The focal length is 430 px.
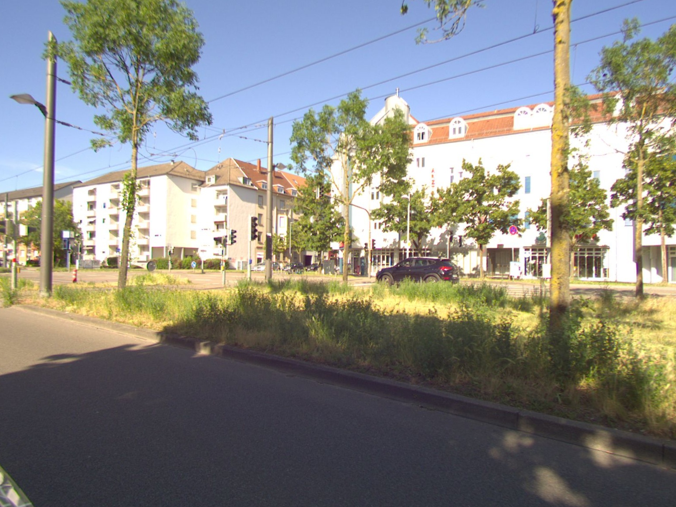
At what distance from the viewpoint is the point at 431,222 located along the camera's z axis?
38.1 meters

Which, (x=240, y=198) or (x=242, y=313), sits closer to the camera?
(x=242, y=313)

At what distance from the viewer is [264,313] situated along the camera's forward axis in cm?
925

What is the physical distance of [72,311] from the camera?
409 inches

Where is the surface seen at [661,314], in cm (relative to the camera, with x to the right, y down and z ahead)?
(770, 140, 1046)

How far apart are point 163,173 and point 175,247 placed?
12190mm

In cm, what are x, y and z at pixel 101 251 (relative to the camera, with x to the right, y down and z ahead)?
(-4258, -42, 7773)

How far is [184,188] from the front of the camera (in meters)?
72.1

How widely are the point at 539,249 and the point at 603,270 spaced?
7.34m

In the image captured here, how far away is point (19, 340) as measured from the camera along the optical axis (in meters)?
7.71

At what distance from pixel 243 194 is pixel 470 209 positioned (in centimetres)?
5142

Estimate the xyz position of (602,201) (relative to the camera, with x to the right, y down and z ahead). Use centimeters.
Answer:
(2046, -390, 3389)

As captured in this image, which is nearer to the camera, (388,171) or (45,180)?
(45,180)

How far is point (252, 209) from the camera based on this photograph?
76.4m

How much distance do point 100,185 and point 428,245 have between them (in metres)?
62.5

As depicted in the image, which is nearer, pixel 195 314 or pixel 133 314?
pixel 195 314

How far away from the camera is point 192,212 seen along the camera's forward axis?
7365cm

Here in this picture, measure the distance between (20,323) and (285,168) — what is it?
1463 cm

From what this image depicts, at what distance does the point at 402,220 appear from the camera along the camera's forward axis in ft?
139

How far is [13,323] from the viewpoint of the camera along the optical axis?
978 centimetres

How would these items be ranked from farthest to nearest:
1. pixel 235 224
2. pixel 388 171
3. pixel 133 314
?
pixel 235 224, pixel 388 171, pixel 133 314

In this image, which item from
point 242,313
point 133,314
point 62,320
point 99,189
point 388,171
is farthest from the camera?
point 99,189

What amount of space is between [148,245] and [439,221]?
5255 cm
